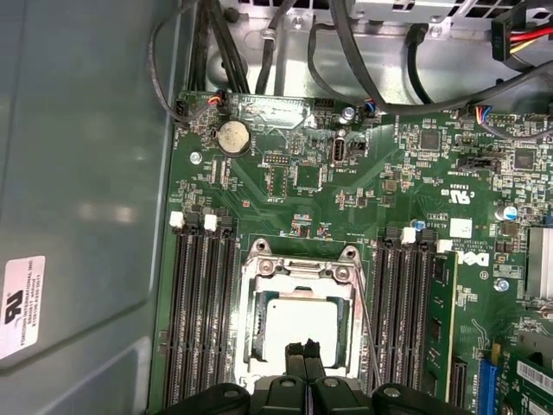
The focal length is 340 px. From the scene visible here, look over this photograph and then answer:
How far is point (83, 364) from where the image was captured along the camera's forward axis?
0.476 ft

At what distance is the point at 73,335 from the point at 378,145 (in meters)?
0.19

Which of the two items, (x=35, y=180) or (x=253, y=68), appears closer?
(x=35, y=180)

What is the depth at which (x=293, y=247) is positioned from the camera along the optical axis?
0.21 meters

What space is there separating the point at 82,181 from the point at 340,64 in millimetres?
179

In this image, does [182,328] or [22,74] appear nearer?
[22,74]

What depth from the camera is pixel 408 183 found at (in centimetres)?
21.2

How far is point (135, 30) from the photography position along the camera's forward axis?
0.17m

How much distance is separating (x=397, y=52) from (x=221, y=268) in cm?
18.4

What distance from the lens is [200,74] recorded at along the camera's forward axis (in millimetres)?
236

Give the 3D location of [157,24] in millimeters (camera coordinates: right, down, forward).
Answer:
(-64, -103, 186)

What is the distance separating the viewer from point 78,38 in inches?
4.90

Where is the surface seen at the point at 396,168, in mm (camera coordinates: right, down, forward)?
(75, -28, 213)

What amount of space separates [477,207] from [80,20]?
0.736 ft

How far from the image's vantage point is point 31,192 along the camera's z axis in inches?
4.28

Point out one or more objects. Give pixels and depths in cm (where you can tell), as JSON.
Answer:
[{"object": "thin wire locking lever", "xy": [366, 315]}, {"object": "green motherboard", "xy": [294, 185], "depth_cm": 21.6}, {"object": "grey cpu cover", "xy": [302, 276], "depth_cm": 20.7}]

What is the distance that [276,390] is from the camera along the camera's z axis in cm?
10.6

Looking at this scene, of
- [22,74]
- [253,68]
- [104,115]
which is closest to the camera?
[22,74]
